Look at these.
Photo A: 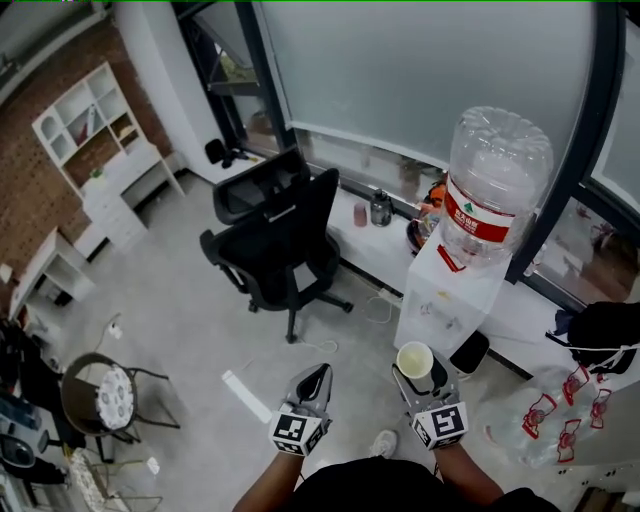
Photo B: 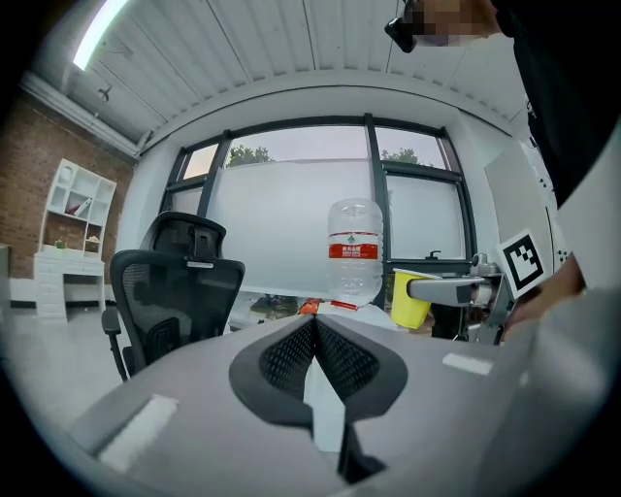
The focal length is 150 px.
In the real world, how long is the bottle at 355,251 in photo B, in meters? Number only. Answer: 0.409
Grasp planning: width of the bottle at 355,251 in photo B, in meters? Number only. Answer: 0.201
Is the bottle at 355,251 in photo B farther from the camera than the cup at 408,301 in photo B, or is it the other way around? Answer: bottle
